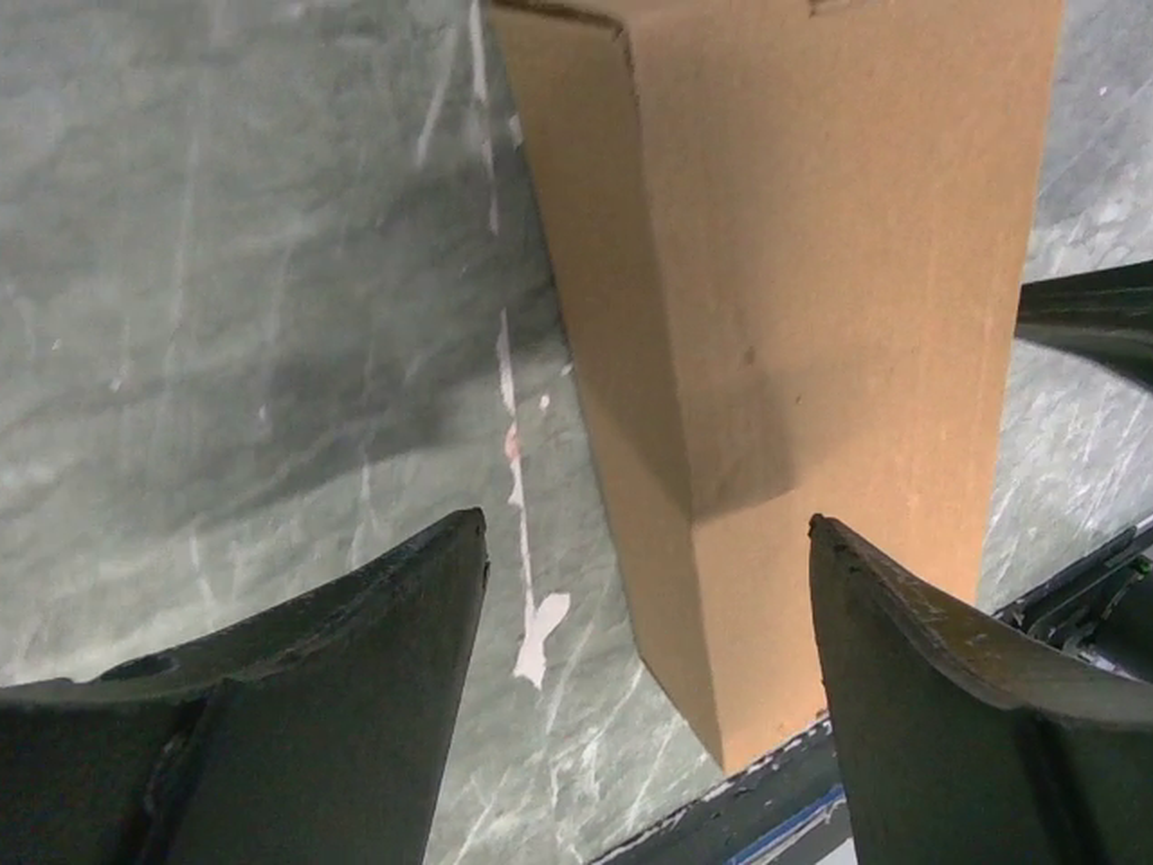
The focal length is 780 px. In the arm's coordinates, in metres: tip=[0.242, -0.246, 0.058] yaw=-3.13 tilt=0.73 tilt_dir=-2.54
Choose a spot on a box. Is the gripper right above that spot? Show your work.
Box: pixel (817, 305)
Spot straight below the gripper: (533, 433)
Gap right in the picture ~ 0.032 m
Gap up in the picture ~ 0.041 m
Picture right, in the arm's axes = (cos(yaw), sin(yaw)) = (cos(-3.13), sin(-3.13)) = (-1.000, -0.012)
Picture up, in the arm's axes = (-sin(yaw), cos(yaw)) = (0.012, -1.000)
Move = gap right * picture right + gap up * picture up = 0.032 * (-1.000, -0.012) + 0.041 * (0.012, -1.000) = (-0.032, -0.041) m
Goal = tip + move = (0.242, -0.246) + (-0.032, -0.041) = (0.210, -0.287) m
Distance to move = sqrt((-0.032)**2 + (-0.041)**2) = 0.052 m
Lined up (within 0.02 m)? 0.052 >= 0.02, so no
